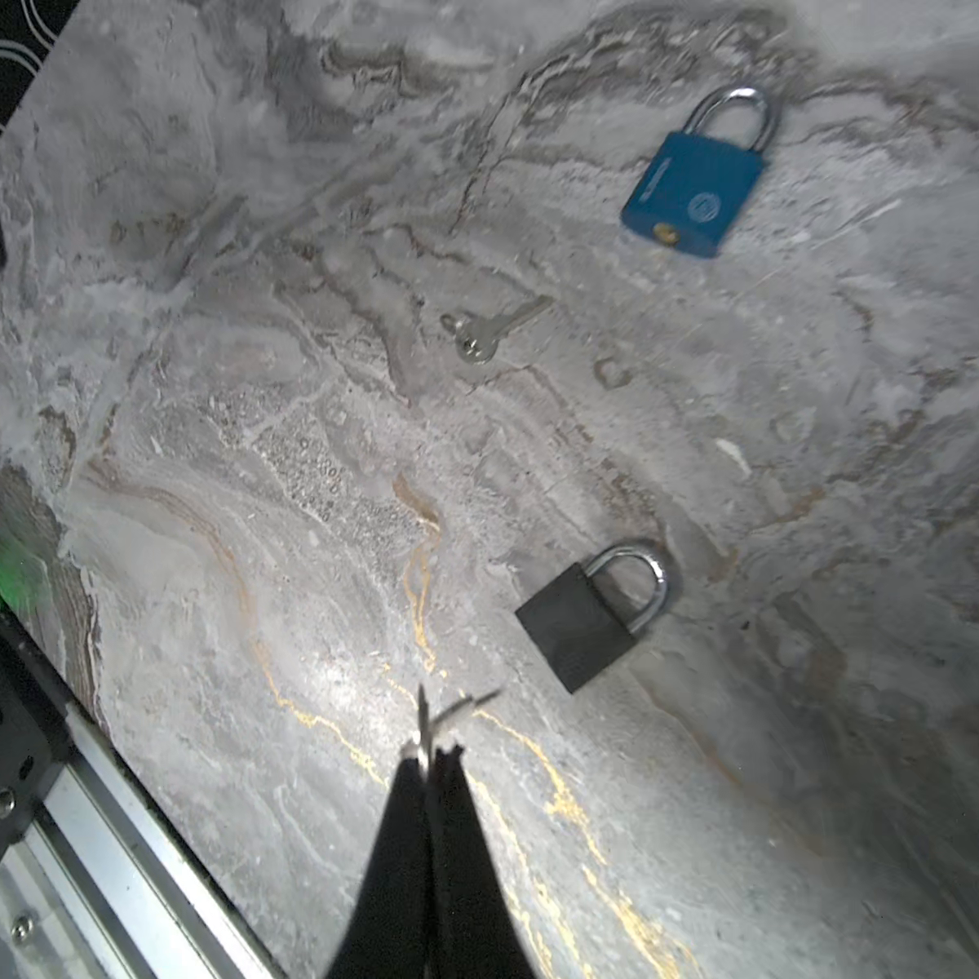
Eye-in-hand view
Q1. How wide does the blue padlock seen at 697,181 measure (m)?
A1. About 0.036 meters.

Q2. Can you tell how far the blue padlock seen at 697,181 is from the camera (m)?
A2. Its depth is about 0.199 meters.

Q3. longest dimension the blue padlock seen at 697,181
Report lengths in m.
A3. Around 0.071 meters, longest side.

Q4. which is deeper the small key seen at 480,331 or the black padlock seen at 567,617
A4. The small key is further.

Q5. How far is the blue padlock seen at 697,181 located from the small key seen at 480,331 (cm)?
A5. 9.4 centimeters or so.

